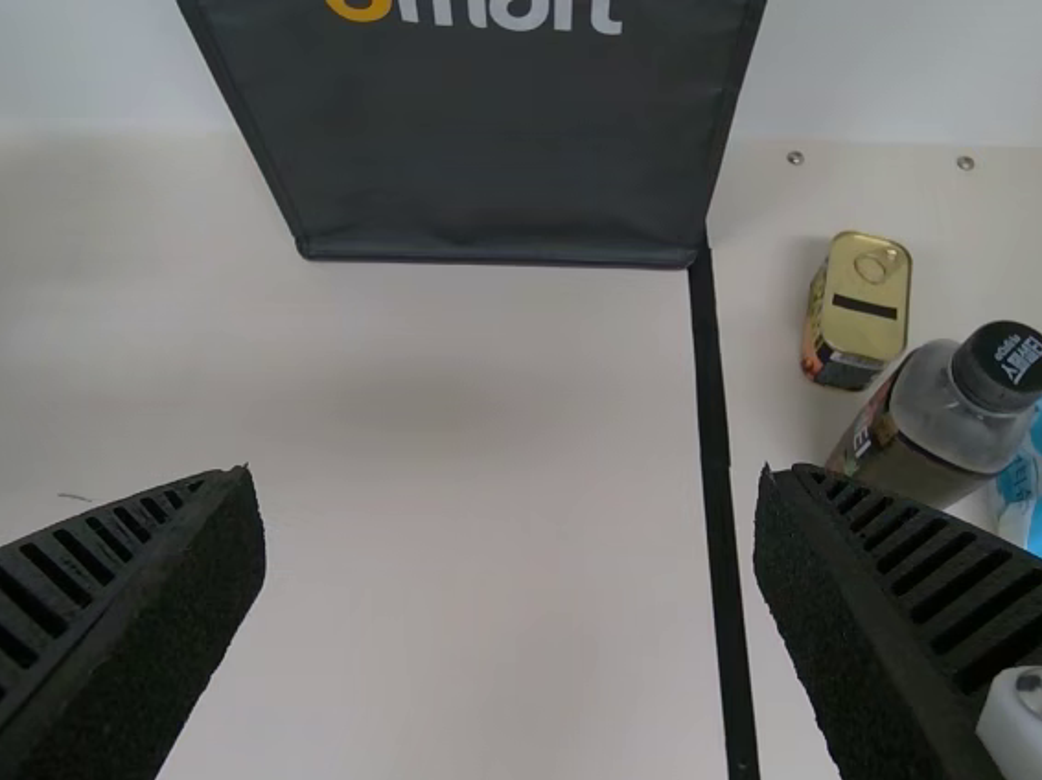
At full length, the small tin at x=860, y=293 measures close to 107 millimetres.
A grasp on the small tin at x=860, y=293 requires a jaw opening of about 61 millimetres.
